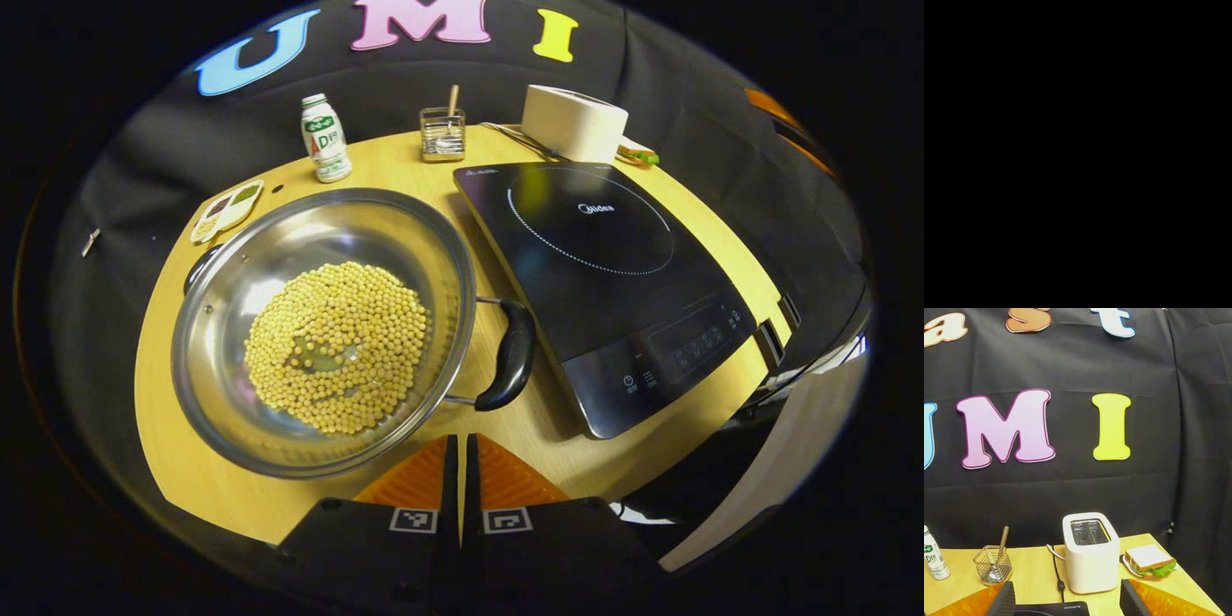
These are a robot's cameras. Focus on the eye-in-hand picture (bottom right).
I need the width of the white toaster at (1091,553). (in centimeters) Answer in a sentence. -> Edge to edge, the white toaster at (1091,553) spans 12.7 cm.
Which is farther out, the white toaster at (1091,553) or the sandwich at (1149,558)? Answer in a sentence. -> Measured from the camera, the farther of the white toaster at (1091,553) and the sandwich at (1149,558) is the sandwich.
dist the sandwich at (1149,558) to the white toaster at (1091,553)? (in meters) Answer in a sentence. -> The segment joining the sandwich at (1149,558) and the white toaster at (1091,553) has a length of 0.206 m.
